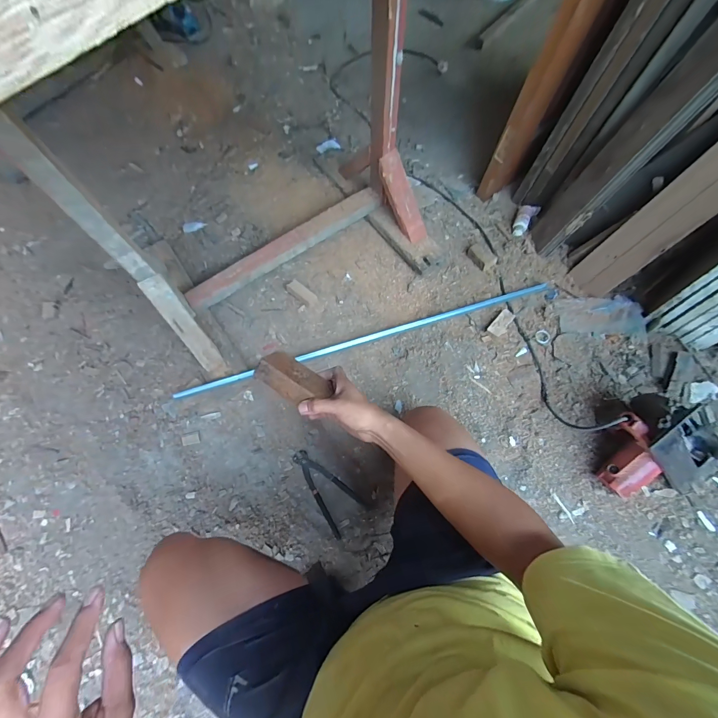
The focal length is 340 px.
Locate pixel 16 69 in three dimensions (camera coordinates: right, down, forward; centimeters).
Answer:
(-8.0, -6.7, 8.0)

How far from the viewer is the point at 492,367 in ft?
3.079

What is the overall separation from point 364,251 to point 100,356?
2.762 ft

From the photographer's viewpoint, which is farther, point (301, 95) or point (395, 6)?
point (301, 95)

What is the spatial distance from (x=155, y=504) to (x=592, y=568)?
888 mm

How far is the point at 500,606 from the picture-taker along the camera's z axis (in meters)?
0.432

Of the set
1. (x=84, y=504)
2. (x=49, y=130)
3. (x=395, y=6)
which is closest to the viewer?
(x=395, y=6)

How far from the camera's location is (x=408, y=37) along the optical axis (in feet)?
5.226

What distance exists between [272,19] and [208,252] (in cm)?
124.5

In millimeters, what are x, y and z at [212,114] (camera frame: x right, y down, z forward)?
(-547, -901, 1295)

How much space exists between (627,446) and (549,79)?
2.899ft

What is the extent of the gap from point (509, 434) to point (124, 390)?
103.9 cm

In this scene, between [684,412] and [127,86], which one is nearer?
[684,412]

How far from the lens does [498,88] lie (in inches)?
53.03

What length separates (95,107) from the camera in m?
1.344

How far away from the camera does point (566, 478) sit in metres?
0.827

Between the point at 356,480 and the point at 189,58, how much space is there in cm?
172.5

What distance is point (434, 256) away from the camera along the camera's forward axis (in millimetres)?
1025

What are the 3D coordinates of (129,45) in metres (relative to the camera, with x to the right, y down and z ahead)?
(-0.929, -1.258, 1.417)

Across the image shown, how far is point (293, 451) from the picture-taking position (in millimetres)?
847

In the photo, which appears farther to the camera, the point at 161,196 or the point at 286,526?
the point at 161,196

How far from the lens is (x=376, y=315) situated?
0.998 m

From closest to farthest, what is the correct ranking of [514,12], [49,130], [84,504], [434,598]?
1. [434,598]
2. [84,504]
3. [49,130]
4. [514,12]
